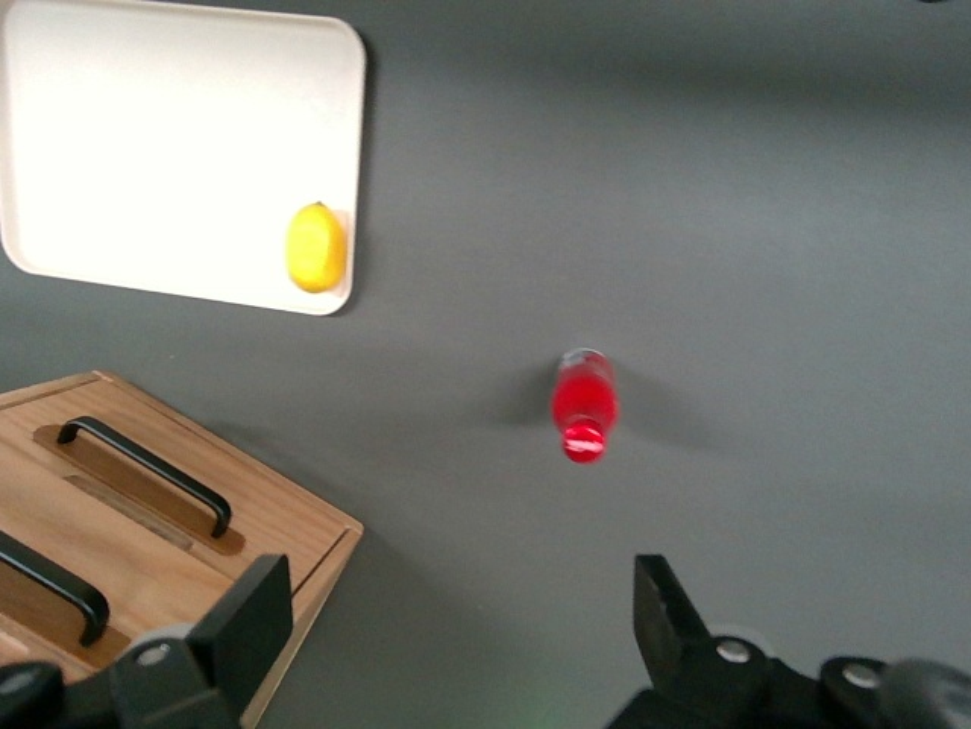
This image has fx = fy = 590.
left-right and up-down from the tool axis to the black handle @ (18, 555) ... 29 cm left / 9 cm down
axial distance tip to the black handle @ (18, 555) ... 19 cm
